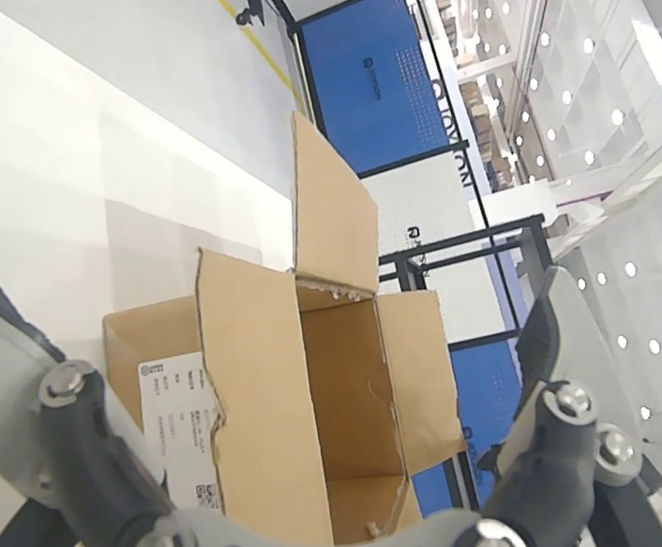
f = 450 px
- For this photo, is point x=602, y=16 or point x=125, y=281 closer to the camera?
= point x=125, y=281
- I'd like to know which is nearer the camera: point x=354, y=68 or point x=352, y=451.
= point x=352, y=451
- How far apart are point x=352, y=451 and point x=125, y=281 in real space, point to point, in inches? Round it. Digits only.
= 14
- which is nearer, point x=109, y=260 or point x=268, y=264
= point x=109, y=260
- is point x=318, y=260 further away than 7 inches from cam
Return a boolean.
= true
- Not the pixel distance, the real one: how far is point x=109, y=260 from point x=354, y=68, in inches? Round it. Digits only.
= 142
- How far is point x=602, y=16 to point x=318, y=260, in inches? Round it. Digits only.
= 227
